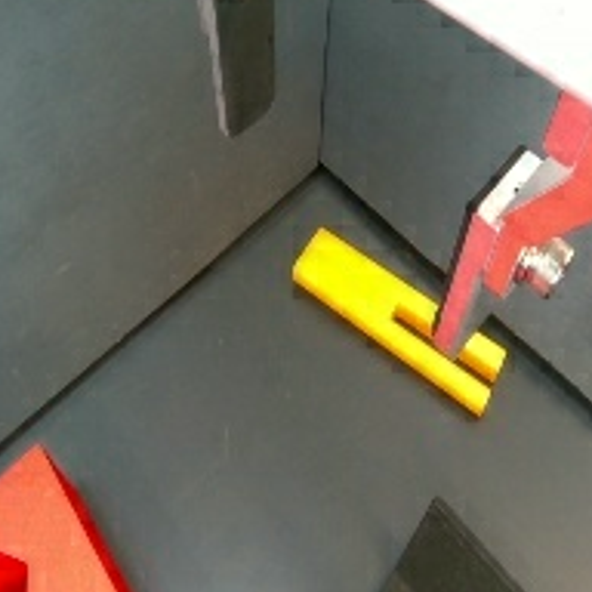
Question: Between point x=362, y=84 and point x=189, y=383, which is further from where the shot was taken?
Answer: Point x=362, y=84

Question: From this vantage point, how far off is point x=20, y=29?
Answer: 303 mm

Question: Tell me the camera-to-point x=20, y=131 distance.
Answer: 305 mm

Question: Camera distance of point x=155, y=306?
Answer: 349 mm

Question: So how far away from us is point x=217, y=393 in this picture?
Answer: 325 mm

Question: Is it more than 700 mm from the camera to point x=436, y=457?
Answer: No

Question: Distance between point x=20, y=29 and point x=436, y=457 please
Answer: 328 mm

